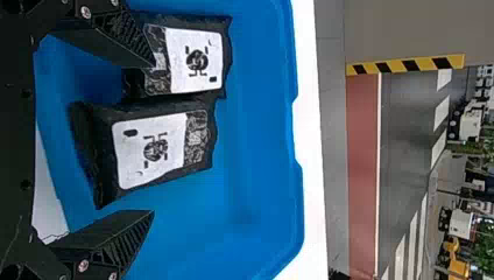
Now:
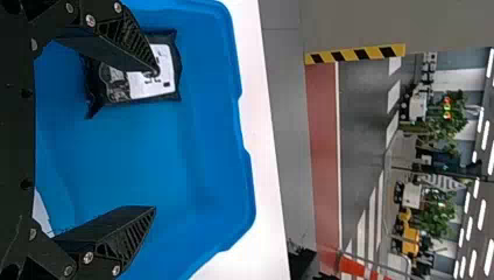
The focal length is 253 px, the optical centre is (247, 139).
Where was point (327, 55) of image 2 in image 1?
[371, 66]
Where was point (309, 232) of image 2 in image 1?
[342, 255]
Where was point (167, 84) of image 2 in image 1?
[213, 79]
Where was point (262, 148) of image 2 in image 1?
[312, 162]
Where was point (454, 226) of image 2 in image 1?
out of view
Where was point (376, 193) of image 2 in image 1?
[418, 217]
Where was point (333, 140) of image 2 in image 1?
[373, 157]
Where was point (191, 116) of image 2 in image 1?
[236, 118]
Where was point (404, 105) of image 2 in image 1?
[454, 123]
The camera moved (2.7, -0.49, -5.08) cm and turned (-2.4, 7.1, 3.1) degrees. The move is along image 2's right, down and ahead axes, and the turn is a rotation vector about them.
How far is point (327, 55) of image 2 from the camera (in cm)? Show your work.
Same point in image 1: (371, 66)
Lens distortion: small
With the camera's turn undone = (371, 66) rotated by (2.4, -7.1, -3.1) degrees = (331, 53)
Disparity in x = 331 − 327 = 4 px, too small to triangulate
Depth by eye ≈ 218.2 cm
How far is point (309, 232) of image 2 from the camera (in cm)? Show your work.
Same point in image 1: (342, 255)
Lens distortion: small
With the camera's turn undone = (342, 255) rotated by (2.4, -7.1, -3.1) degrees = (312, 234)
Disparity in x = 312 − 309 = 3 px, too small to triangulate
Depth by eye ≈ 276.1 cm
